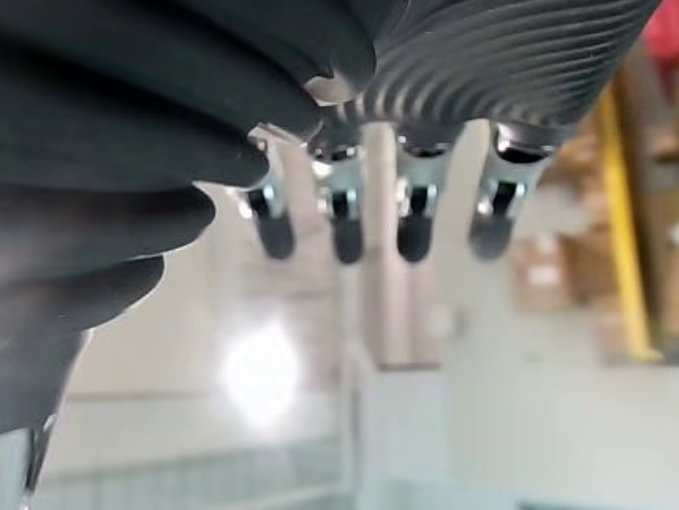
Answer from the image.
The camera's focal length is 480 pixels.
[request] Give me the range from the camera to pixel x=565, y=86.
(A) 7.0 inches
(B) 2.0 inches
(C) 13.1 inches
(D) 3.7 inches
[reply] D
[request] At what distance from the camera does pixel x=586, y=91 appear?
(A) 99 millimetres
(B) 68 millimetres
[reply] A
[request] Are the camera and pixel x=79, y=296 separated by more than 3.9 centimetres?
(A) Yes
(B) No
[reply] A
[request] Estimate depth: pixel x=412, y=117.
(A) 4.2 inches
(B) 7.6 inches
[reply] A
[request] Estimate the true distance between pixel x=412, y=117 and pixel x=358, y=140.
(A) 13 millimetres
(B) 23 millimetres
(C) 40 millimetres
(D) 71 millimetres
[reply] C
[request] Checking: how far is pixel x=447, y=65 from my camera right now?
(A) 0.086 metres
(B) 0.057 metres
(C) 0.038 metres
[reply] A
